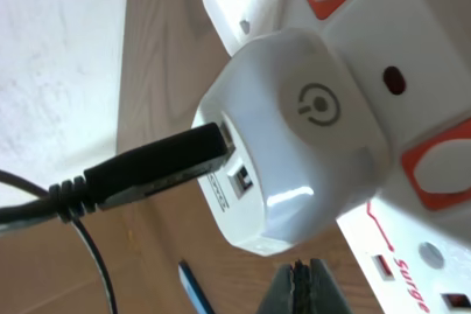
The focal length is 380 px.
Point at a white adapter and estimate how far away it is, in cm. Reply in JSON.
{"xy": [304, 169], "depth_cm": 7.5}
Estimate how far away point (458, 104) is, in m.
0.079
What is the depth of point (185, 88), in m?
0.280
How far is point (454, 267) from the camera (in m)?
0.090
